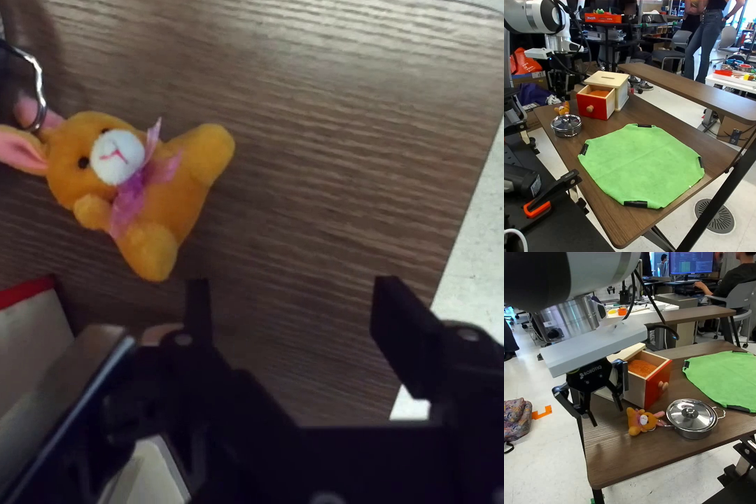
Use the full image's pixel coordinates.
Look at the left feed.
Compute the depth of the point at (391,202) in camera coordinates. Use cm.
about 20.4 centimetres

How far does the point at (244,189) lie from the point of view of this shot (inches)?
about 8.1 inches

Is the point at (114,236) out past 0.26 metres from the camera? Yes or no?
no

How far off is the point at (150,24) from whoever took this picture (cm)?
about 19.6 centimetres

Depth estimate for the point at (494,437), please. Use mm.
about 87 millimetres

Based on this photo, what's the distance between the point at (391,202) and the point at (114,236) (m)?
about 0.106 metres

